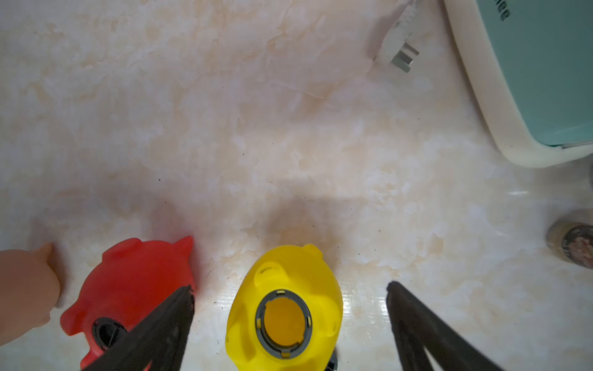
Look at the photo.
1. To swap the yellow piggy bank @ [289, 266] and the red piggy bank @ [135, 275], which way should someone at the camera slide the yellow piggy bank @ [289, 266], right or left?
Left
2. A vertical partition drawn in the image halfway between the yellow piggy bank @ [289, 266] and the red piggy bank @ [135, 275] splits the picture in two. Which part holds the yellow piggy bank @ [289, 266]: left or right?
Right
